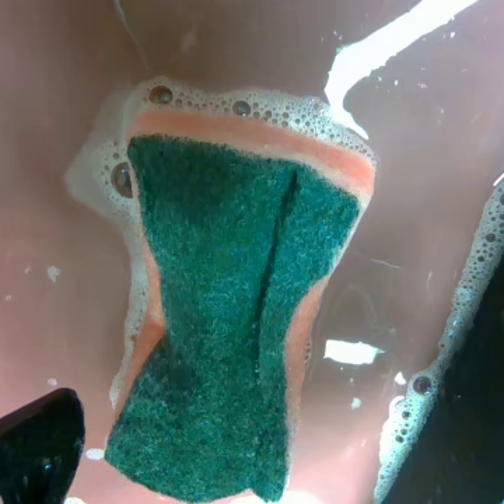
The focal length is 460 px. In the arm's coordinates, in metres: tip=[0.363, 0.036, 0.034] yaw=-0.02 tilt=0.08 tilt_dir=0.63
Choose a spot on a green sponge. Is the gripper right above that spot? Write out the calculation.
Green sponge: pixel (233, 308)
Going straight down, the gripper lands at: (297, 382)
Gap right in the picture ≈ -0.013 m
Gap up in the picture ≈ 0.021 m
Picture right, in the arm's axes = (cos(yaw), sin(yaw)) = (cos(-0.02), sin(-0.02)) = (1.000, -0.020)
Picture up, in the arm's axes = (-sin(yaw), cos(yaw)) = (0.020, 1.000)
Move = gap right · picture right + gap up · picture up = -0.013 · (1.000, -0.020) + 0.021 · (0.020, 1.000) = (-0.013, 0.021) m
Goal = tip + move = (0.363, 0.036) + (-0.013, 0.021) = (0.350, 0.057) m
Length of the move = √((-0.013)² + 0.021²) = 0.025 m
Lined up (within 0.02 m)? 0.025 ≥ 0.02, so no
